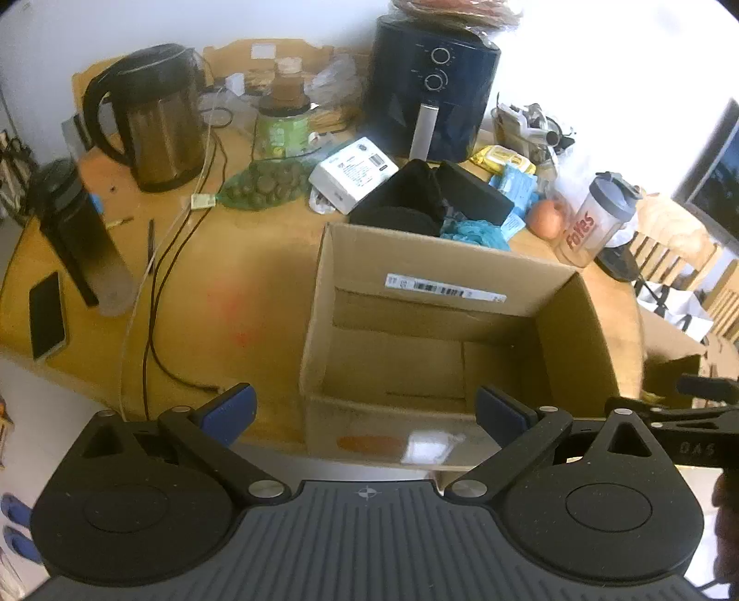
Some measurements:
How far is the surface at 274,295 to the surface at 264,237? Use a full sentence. In the real scene, the surface at 274,295 and the surface at 264,237 are separated by 4.1in, point to point.
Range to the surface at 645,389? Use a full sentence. In this image, the depth of the surface at 645,389 is roughly 22.6in.
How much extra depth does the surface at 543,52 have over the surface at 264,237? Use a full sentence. Compared with the surface at 264,237, the surface at 543,52 is farther from the lens by 6.7in.
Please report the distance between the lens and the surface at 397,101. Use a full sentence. The camera sees the surface at 397,101 at a depth of 21.0in.
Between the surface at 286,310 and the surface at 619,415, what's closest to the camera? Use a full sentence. Between the surface at 286,310 and the surface at 619,415, the lens is nearest to the surface at 619,415.
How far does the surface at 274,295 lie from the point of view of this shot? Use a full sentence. The camera depth at the surface at 274,295 is 16.6in.
